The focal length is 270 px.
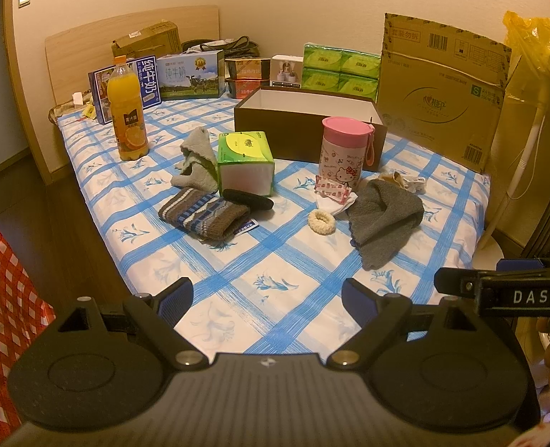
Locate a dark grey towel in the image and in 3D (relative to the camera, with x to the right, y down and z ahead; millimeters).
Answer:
(384, 219), at (167, -6, 384)

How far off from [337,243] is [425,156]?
1.570 feet

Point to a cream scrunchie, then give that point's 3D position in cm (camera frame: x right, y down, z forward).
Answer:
(322, 221), at (8.0, -0.3, 44.8)

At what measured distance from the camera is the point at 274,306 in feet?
1.067

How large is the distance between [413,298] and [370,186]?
21.6 cm

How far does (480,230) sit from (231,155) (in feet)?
2.029

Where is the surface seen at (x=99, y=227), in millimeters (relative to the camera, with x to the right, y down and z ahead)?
(-335, 11, 429)

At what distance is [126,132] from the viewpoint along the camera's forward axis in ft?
1.842

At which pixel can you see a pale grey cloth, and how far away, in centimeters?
[197, 162], 48.2 centimeters

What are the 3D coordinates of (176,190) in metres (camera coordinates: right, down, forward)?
(-0.197, -0.065, 0.503)

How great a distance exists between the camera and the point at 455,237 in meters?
0.424

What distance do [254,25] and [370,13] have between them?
86.8 centimetres

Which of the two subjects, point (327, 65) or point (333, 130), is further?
point (327, 65)

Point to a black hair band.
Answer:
[249,198]

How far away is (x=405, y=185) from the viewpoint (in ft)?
1.682

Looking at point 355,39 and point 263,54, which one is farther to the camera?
point 263,54

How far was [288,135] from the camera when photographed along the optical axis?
56.6cm

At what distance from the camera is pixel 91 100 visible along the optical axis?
1.027 metres

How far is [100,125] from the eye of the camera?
2.717ft

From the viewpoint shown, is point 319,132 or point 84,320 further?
point 319,132

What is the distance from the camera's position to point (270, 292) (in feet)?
1.117
